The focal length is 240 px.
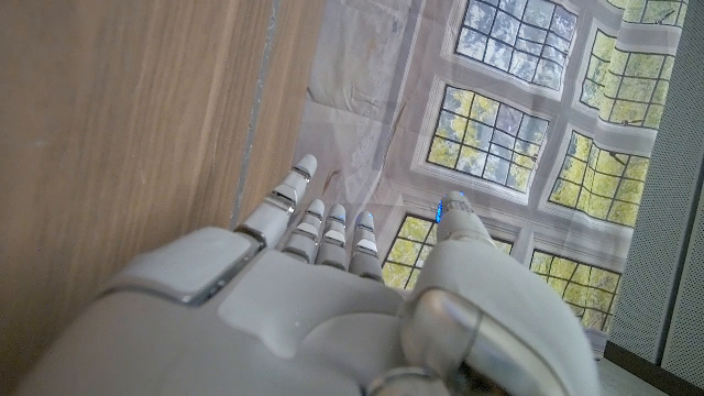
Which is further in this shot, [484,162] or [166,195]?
[484,162]

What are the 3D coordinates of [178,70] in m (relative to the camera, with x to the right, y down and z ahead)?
(-0.101, -0.071, 0.139)

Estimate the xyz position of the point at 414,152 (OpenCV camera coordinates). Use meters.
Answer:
(0.128, -0.111, 0.541)

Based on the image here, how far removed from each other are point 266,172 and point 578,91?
727 millimetres

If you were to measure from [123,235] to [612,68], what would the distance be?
3.092 ft

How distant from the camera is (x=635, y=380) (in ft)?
3.349

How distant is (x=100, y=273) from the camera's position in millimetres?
116

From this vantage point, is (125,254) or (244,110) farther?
(244,110)

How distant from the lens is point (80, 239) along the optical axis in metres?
0.103

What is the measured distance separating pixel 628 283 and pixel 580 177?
3.249 feet

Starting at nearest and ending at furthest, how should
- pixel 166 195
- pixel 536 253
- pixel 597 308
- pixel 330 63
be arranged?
1. pixel 166 195
2. pixel 330 63
3. pixel 536 253
4. pixel 597 308

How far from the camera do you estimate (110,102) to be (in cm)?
10.3

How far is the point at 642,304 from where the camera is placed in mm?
1086

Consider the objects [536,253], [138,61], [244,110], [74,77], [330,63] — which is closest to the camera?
[74,77]

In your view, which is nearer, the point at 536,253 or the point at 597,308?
the point at 536,253

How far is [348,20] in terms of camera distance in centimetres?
51.5

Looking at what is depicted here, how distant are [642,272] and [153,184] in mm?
1736

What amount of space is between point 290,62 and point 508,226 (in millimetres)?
562

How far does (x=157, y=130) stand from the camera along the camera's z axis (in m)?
0.133

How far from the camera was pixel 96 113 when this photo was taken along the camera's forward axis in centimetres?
9.9

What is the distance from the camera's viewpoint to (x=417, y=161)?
1.782 ft

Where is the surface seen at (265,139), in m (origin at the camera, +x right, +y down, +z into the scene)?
(-0.116, -0.080, 0.314)

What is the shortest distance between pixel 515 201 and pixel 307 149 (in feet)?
1.622
